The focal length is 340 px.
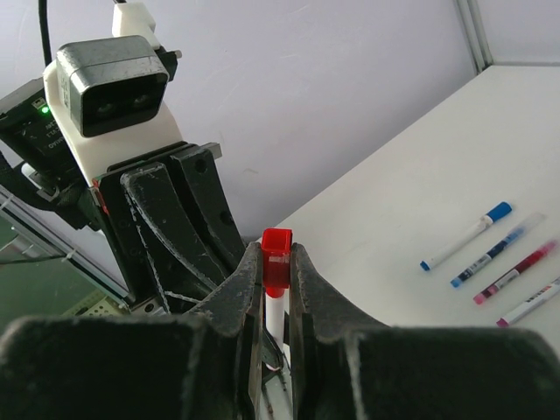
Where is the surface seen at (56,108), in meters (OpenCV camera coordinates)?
(-0.113, -0.050, 0.169)

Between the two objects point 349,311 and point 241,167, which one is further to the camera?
point 241,167

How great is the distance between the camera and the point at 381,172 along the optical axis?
707 mm

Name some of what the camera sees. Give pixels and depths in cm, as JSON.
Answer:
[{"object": "red cap", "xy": [278, 241], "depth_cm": 13.8}]

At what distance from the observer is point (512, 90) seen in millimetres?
665

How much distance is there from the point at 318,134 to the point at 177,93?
32.2 centimetres

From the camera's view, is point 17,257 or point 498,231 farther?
point 17,257

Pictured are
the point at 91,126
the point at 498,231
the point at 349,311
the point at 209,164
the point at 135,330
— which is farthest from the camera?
the point at 498,231

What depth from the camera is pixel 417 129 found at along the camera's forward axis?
0.750m

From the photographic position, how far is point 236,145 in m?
0.760

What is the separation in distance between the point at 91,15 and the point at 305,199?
1.869 feet

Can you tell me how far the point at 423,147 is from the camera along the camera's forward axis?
689mm

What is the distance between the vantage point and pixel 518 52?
736 millimetres

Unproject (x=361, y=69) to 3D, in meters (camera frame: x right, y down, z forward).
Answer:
(0.178, -0.316, 0.766)

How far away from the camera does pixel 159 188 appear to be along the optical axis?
0.174 m

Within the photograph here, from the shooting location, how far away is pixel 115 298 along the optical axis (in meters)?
0.770

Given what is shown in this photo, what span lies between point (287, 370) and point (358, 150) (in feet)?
1.811

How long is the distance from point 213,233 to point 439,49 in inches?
32.65
